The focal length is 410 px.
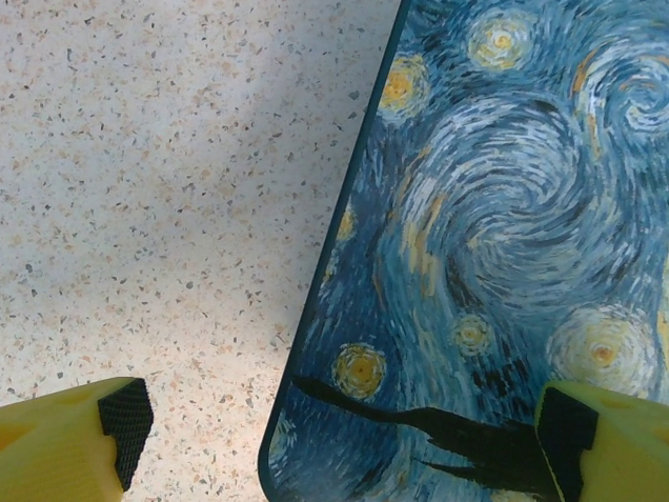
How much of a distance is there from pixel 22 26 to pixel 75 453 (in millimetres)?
220

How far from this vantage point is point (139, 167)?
18.7 centimetres

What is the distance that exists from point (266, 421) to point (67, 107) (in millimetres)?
172

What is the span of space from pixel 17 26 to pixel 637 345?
0.281 meters

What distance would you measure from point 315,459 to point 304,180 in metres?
0.114

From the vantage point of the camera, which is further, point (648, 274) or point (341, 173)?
point (341, 173)

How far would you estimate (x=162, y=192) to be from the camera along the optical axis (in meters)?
0.185

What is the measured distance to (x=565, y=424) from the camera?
0.083 metres

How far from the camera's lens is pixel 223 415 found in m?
0.176

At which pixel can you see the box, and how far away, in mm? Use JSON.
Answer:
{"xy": [492, 229], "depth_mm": 94}

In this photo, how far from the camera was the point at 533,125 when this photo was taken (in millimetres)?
96

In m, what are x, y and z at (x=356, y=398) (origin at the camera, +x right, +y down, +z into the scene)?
(0.005, 0.034, 0.095)

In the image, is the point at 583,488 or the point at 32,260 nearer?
the point at 583,488

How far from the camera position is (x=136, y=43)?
0.190 meters

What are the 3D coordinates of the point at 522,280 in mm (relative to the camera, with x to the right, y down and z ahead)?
(43, 7, 93)

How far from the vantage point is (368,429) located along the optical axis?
0.094m

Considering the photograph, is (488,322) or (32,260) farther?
(32,260)

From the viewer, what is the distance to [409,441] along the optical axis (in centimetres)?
9.3
